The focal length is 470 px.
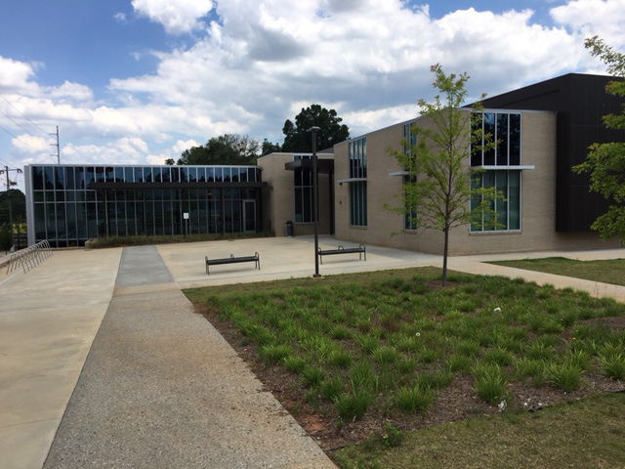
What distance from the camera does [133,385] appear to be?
543 cm

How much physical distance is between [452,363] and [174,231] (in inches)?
1215

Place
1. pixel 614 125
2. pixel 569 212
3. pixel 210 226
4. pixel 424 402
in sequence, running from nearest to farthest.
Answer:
pixel 424 402, pixel 614 125, pixel 569 212, pixel 210 226

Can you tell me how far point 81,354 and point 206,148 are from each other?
218 ft

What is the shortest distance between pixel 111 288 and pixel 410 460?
1159 cm

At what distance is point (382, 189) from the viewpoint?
2305 centimetres

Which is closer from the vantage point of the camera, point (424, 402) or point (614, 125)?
point (424, 402)

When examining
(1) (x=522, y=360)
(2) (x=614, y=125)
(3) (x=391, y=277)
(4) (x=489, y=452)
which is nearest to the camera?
(4) (x=489, y=452)

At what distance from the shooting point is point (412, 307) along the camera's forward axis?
886cm

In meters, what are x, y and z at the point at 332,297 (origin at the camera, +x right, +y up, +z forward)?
(0.42, -1.32, 9.95)

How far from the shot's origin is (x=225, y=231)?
35.3 m

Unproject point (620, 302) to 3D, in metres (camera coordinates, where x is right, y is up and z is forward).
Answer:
(5.66, -1.25, 8.70)

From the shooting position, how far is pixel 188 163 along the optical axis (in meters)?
74.7

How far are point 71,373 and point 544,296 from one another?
841 centimetres

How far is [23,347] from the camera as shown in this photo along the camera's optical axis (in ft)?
24.1

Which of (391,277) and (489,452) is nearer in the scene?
(489,452)

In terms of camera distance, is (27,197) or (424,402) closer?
(424,402)

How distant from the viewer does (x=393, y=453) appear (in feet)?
12.0

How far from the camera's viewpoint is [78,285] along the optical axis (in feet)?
45.9

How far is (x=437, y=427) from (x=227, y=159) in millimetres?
68190

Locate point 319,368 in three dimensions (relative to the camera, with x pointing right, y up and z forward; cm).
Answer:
(8, -151, 532)

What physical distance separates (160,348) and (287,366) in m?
2.31

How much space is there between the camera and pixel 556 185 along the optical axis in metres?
19.8
